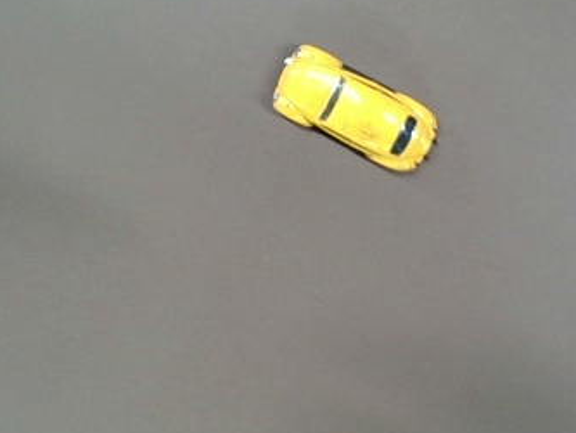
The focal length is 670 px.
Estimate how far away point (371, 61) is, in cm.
43.9
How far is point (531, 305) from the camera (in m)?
0.459
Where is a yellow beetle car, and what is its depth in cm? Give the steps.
Pixel: (322, 94)
Edges: (283, 73), (431, 147)
Span in pixels = sqrt((431 - 283)^2 + (147 - 73)^2) = 165 px
Real span ≈ 10.4 cm
Distance = focal length * real span / span in pixels = 670 * 10.4 / 165 = 42.2 cm
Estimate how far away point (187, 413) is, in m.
0.484
